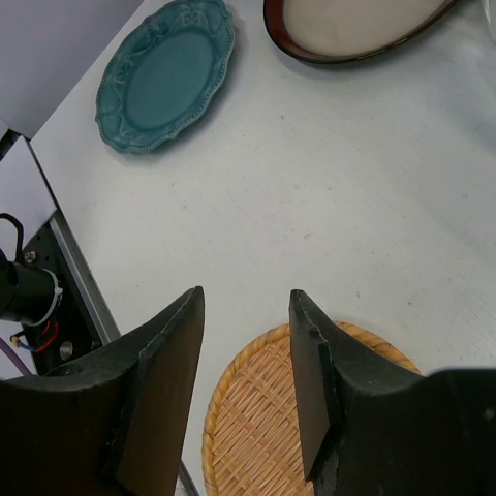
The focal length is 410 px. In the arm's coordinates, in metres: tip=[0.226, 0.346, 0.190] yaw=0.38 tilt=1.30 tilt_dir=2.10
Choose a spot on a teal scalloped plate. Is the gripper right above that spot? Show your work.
Teal scalloped plate: pixel (162, 78)
Where the gripper would land: (365, 353)
Error right in the image ≈ -0.209 m
Error up in the image ≈ 0.329 m
Image right, in the arm's axes = (cos(yaw), sin(yaw)) = (cos(0.38), sin(0.38)) = (0.929, 0.371)
Image up, in the arm's axes = (-sin(yaw), cos(yaw)) = (-0.371, 0.929)
Move = error right × image right + error up × image up = -0.209 × (0.929, 0.371) + 0.329 × (-0.371, 0.929) = (-0.316, 0.228) m
New position = tip + move = (0.226, 0.346) + (-0.316, 0.228) = (-0.090, 0.574) m
Distance to move = √((-0.316)² + 0.228²) = 0.390 m
Lined up (within 0.02 m)? 0.390 ≥ 0.02, so no
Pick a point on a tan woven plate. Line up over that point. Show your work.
Tan woven plate: pixel (252, 450)
Where the gripper would land: (365, 353)
Error right in the image ≈ -0.084 m
Error up in the image ≈ -0.065 m
Image right, in the arm's axes = (cos(yaw), sin(yaw)) = (cos(0.38), sin(0.38)) = (0.929, 0.371)
Image up, in the arm's axes = (-sin(yaw), cos(yaw)) = (-0.371, 0.929)
Move = error right × image right + error up × image up = -0.084 × (0.929, 0.371) + (-0.065) × (-0.371, 0.929) = (-0.054, -0.092) m
New position = tip + move = (0.226, 0.346) + (-0.054, -0.092) = (0.172, 0.254) m
Distance to move = √((-0.054)² + (-0.092)²) = 0.107 m
Already lined up (within 0.02 m)? 0.107 ≥ 0.02, so no
